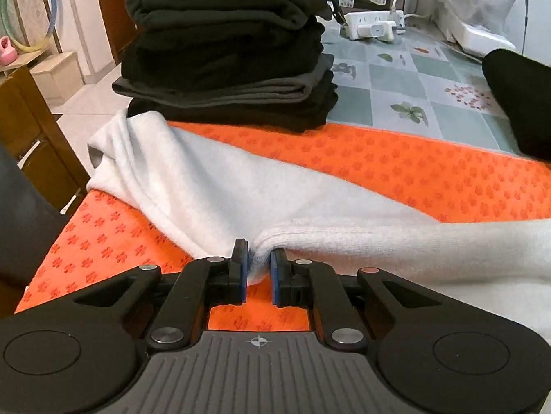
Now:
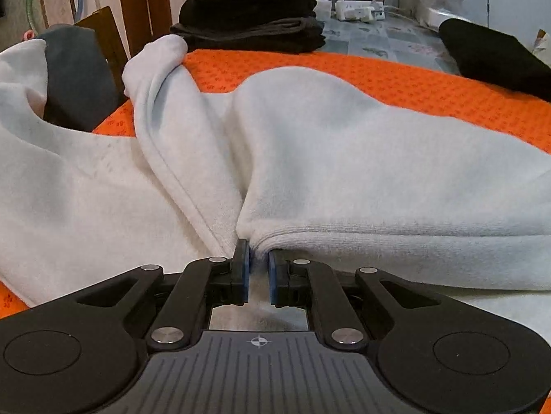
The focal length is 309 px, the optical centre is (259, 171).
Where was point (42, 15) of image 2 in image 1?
[18, 19]
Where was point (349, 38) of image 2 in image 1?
[370, 82]
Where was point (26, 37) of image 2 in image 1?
[2, 44]
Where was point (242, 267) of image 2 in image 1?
on the gripper
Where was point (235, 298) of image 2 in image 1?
on the gripper
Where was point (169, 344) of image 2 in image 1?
on the gripper
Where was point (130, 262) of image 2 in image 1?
out of view
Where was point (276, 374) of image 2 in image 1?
on the gripper
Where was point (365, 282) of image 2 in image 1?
on the gripper
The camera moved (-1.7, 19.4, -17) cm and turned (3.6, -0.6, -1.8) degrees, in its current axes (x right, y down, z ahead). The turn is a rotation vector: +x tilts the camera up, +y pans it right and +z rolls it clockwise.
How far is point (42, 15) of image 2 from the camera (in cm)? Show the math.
Match in image 1: (18, 19)
Lens distortion: too large to triangulate
Estimated depth ≈ 224.0 cm
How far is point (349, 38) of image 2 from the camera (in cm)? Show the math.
Match in image 1: (370, 82)
Lens distortion: too large to triangulate
Estimated depth ≈ 64.1 cm
